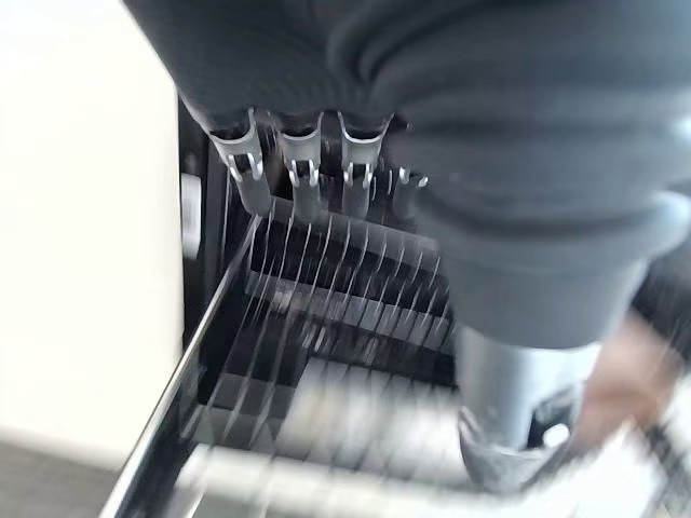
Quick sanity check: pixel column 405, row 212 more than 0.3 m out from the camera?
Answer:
No
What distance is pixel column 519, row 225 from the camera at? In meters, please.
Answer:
Roughly 0.063 m
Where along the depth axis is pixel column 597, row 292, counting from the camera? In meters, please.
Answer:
Roughly 0.071 m
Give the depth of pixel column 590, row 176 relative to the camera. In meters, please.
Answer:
Roughly 0.057 m
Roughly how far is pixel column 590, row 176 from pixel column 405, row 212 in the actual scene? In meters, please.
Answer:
Roughly 0.109 m
